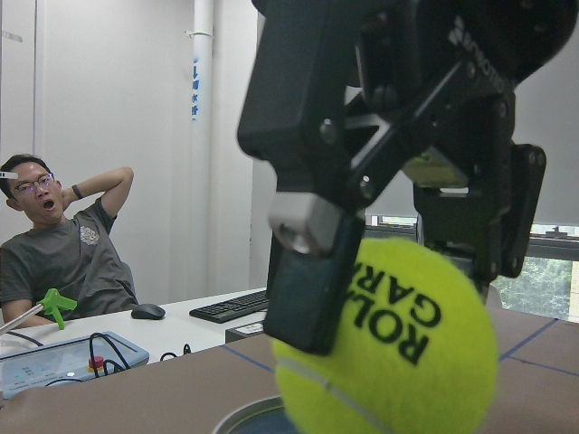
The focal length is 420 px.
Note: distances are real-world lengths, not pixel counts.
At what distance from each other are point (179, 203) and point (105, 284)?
1.29 m

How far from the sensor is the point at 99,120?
2481 millimetres

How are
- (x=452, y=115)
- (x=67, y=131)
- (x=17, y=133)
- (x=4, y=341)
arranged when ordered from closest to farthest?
(x=452, y=115) < (x=4, y=341) < (x=17, y=133) < (x=67, y=131)

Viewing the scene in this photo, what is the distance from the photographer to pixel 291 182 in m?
0.11

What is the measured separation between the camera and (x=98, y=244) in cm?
159.2

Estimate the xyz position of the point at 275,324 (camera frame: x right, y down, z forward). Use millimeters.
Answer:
(-4, 29, 116)

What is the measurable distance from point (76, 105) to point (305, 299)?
2670mm

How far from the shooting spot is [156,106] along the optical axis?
271.7 cm

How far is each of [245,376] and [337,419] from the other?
24.59 inches

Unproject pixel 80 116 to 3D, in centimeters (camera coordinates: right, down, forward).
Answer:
(-120.1, -58.9, 240.5)

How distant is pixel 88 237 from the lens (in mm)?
1572

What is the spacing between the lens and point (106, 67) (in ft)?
8.15

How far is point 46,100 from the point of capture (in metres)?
2.28

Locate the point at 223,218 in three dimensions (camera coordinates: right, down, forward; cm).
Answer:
(-42.0, -0.3, 264.9)

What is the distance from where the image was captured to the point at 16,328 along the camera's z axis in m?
1.20

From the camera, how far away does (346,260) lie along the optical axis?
110 mm

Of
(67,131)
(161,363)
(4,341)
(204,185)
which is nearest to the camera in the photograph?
(161,363)

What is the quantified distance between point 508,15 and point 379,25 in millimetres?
50

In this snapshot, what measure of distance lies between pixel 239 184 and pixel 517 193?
2.42 metres

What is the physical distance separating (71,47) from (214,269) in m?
1.53

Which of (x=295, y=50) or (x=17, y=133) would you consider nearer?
(x=295, y=50)

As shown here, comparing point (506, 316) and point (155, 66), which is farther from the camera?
point (155, 66)

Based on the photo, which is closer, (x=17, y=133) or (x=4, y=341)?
(x=4, y=341)
